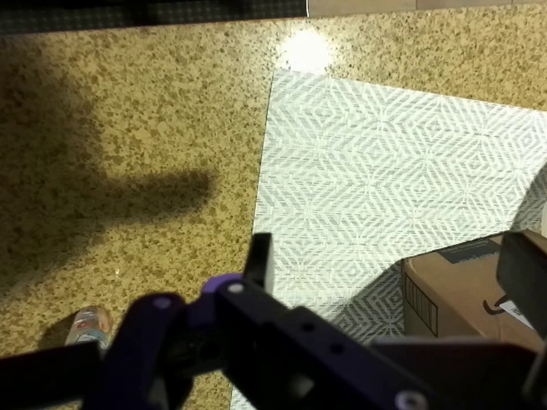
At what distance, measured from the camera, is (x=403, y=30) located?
1.299ft

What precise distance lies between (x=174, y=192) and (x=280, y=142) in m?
0.110

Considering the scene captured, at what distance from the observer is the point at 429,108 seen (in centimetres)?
42.6

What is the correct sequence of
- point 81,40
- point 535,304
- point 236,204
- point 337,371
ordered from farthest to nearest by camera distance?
point 236,204, point 81,40, point 535,304, point 337,371

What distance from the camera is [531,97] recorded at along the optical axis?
0.448 m

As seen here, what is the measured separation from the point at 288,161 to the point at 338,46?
0.385 feet

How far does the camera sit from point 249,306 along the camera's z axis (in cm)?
10.8

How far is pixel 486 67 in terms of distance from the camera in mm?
426

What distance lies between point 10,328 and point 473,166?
0.492 m

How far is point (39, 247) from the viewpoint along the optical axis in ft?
1.269

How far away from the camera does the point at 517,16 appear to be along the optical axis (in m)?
0.417

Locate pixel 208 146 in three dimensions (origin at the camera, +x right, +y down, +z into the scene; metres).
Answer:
(-0.059, -0.054, 0.391)

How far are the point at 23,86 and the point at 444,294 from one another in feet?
1.330

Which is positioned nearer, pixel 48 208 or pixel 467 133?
pixel 48 208

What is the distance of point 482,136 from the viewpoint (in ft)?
1.471

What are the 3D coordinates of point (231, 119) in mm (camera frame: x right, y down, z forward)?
(-38, -78, 388)

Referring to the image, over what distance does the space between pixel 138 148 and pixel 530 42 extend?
0.416 m

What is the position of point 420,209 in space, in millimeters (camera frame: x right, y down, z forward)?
(165, 5, 457)

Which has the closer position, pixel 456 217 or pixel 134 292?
pixel 134 292

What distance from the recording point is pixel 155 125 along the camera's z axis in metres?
0.377

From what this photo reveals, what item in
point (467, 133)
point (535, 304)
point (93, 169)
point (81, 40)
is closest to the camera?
point (535, 304)

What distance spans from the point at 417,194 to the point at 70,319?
371mm

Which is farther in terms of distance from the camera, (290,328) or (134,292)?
(134,292)
